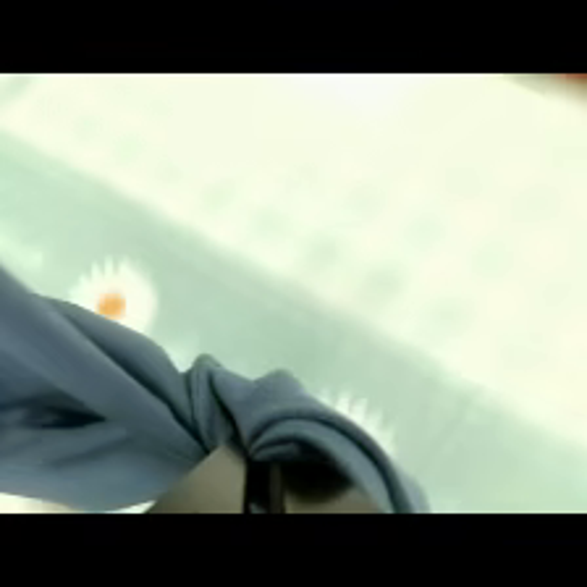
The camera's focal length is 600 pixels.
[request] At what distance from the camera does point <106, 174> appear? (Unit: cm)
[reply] It's about 77 centimeters away.
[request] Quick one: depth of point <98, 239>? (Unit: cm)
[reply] Somewhere near 74 centimeters.
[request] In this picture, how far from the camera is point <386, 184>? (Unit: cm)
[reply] 68 centimeters.
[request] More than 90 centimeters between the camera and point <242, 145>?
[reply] no
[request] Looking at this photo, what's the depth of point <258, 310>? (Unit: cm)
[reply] I'd estimate 66 centimeters.
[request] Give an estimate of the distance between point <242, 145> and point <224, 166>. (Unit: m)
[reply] The distance is about 0.03 meters.
